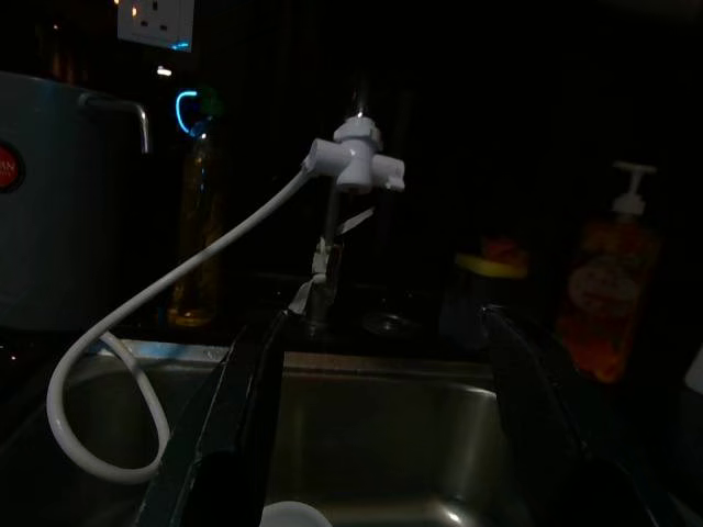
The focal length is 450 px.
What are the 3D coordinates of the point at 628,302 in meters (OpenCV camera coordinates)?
(0.328, 0.058, 0.525)

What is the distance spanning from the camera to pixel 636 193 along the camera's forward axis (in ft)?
1.75

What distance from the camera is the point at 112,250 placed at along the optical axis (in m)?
0.45

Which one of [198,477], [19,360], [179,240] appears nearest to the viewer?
[198,477]

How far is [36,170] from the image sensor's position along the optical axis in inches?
15.40

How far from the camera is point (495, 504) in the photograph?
50.1 cm

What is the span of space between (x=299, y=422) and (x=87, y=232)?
29.4 cm

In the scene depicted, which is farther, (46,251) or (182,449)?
(46,251)

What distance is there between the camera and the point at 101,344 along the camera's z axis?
45.9 centimetres

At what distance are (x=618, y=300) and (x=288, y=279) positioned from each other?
40.7 cm

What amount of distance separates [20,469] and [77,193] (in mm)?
230

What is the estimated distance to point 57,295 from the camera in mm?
421

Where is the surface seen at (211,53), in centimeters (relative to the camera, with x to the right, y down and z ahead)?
(-16.6, -23.6, 52.1)

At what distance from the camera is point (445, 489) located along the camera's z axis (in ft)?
1.75

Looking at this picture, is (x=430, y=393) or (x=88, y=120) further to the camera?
(x=430, y=393)

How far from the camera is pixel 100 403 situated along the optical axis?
0.42m

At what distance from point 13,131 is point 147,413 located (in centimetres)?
28.4

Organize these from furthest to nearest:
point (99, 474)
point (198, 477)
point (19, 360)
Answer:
point (19, 360) → point (99, 474) → point (198, 477)

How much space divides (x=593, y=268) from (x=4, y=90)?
635mm

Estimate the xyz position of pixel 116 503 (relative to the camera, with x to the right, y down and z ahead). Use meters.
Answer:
(-0.234, 0.248, 0.437)

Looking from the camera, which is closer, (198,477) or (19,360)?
(198,477)

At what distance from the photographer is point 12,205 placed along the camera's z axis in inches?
15.56

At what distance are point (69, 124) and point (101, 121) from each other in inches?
1.01
